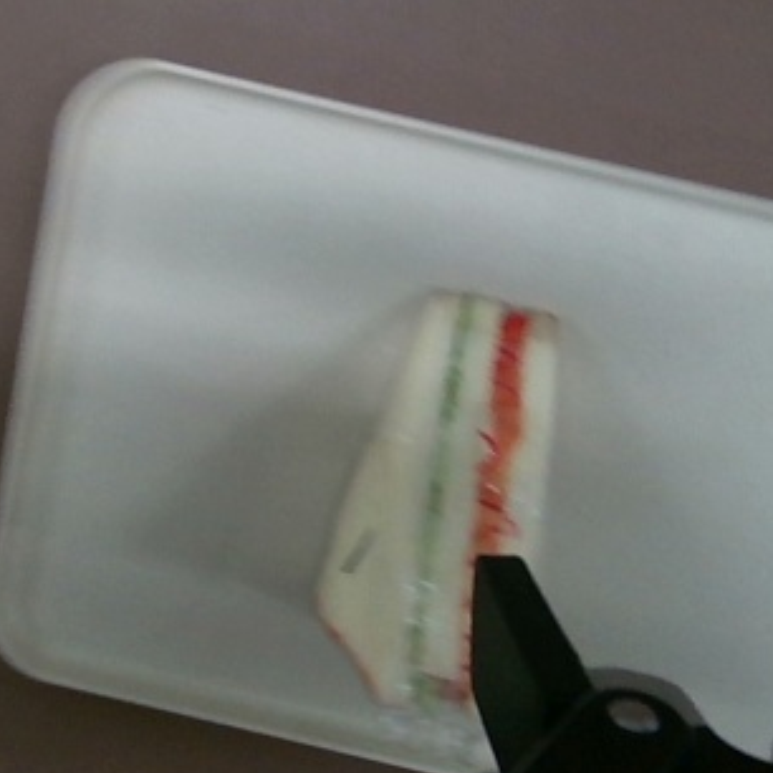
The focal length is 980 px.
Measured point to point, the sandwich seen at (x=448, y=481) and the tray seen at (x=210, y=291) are 11.3 centimeters apart.
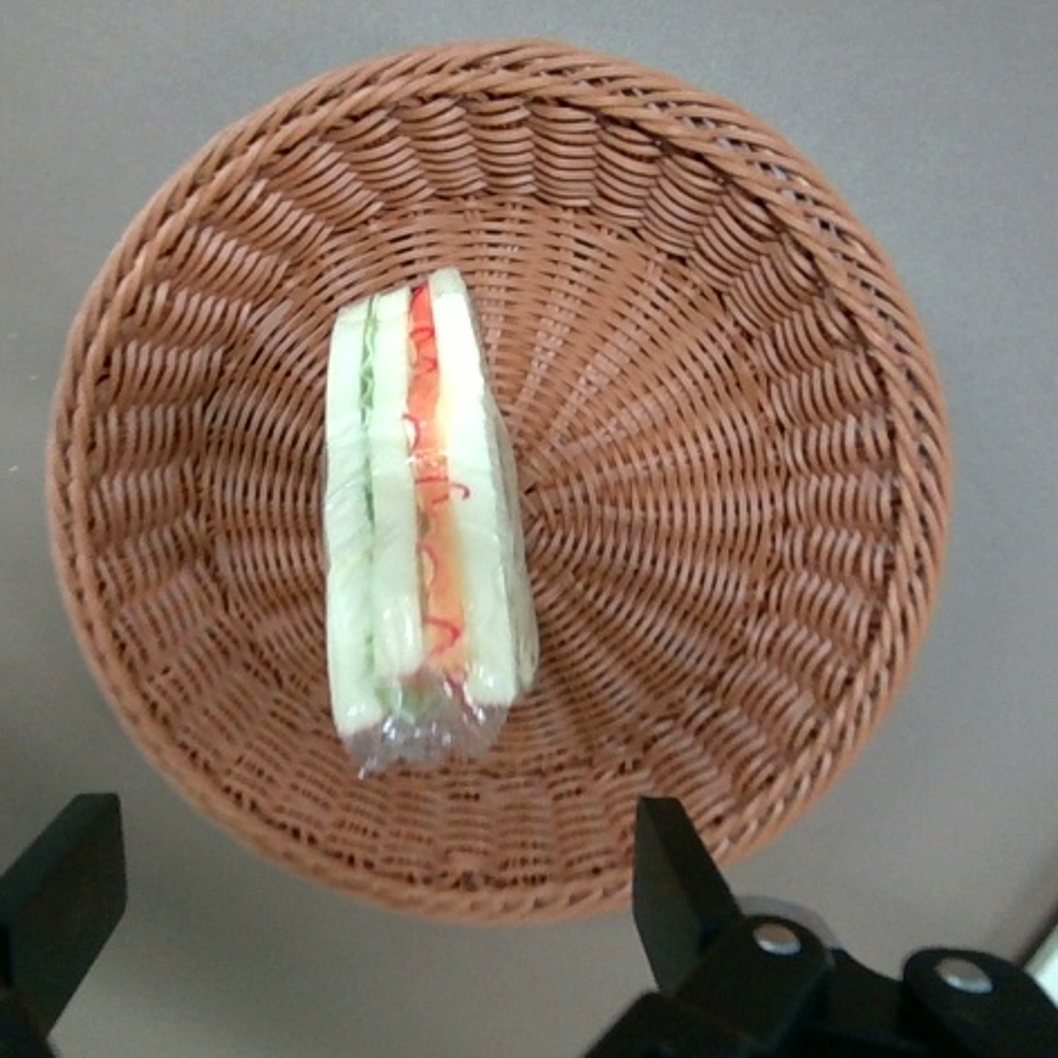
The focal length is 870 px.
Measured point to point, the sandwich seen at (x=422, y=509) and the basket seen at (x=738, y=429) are 13.4 centimeters apart.
